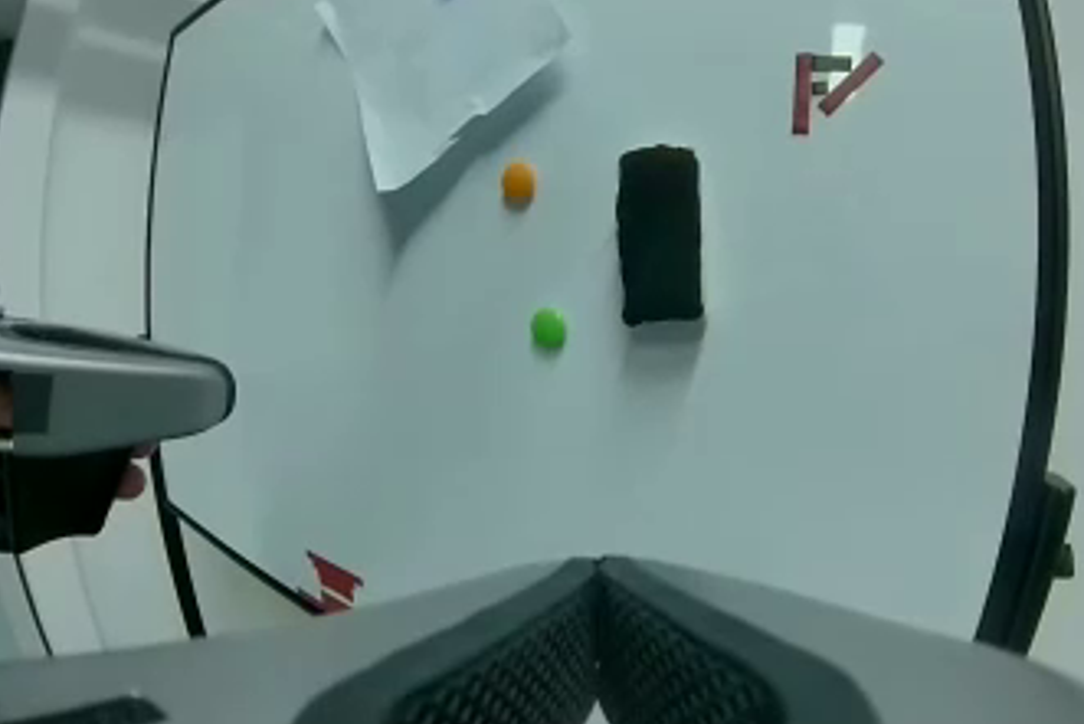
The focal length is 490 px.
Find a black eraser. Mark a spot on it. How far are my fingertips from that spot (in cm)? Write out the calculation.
Where the fingertips would meet: at (564, 539), depth ≈ 10.7 cm
Black eraser: at (659, 181), depth ≈ 30.8 cm
Forward = object depth − fingertip depth = 30.8 − 10.7 = 20.1 cm
Right of the fingertips ≈ 4.8 cm
Down from the fingertips ≈ -13.3 cm
Total distance = √(forward² + right² + down²) = √(20.1² + 4.8² + (-13.3)²) = 24.6 cm
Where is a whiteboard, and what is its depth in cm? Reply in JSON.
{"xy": [826, 437], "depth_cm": 30.0}
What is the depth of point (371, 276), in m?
0.460
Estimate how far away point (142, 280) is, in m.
0.751
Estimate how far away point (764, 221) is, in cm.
31.4
